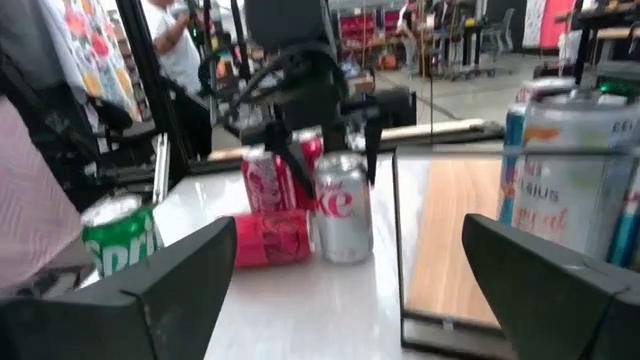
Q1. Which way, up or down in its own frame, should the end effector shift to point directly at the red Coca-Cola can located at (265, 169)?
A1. Down.

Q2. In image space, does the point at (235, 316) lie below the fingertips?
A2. Yes.

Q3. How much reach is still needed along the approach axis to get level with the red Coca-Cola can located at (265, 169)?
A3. 29.9 cm.

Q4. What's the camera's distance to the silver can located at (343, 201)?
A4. 35.7 cm.

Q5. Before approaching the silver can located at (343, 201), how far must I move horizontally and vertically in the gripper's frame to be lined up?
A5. Right: 1.7 cm, down: 9.0 cm.

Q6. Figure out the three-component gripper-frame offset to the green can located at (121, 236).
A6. Left: 19.7 cm, down: 10.2 cm, forward: 17.4 cm.

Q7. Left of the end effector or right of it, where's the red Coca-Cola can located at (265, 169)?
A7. Left.

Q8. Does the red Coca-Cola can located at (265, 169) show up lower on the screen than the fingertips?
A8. No.

